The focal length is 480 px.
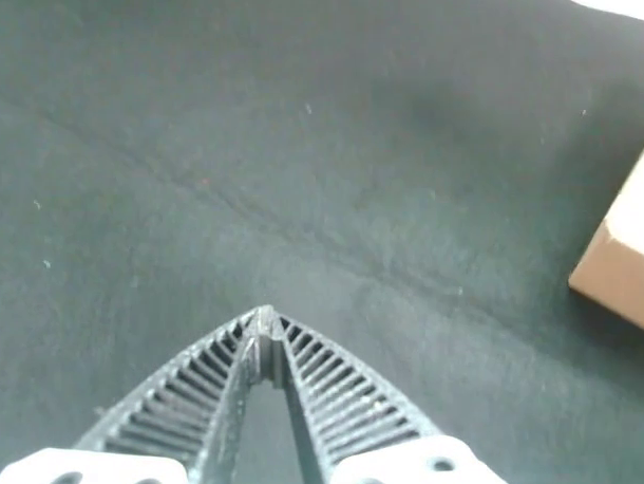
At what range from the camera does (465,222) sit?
0.232 metres

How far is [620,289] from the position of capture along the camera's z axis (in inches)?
7.77

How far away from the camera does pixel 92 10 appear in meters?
0.321

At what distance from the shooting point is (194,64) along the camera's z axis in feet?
0.959

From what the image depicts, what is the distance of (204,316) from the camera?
19.7 centimetres

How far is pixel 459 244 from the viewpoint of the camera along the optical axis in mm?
225

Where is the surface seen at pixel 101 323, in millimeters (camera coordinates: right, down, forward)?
(-89, 33, 193)

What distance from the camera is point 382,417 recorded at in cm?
8.9

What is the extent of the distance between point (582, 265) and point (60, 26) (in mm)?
332

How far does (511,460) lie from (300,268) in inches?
4.32

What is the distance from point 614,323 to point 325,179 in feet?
0.478

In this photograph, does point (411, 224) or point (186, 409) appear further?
point (411, 224)

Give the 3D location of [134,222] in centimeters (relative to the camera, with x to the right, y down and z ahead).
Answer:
(-8.7, -0.9, 22.2)

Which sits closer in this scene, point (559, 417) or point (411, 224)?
point (559, 417)

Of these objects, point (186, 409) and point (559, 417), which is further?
point (559, 417)

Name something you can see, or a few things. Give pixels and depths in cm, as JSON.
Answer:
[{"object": "cardboard box", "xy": [624, 271], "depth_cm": 19.0}]

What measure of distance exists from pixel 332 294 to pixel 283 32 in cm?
19.8

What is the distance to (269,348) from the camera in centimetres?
11.9
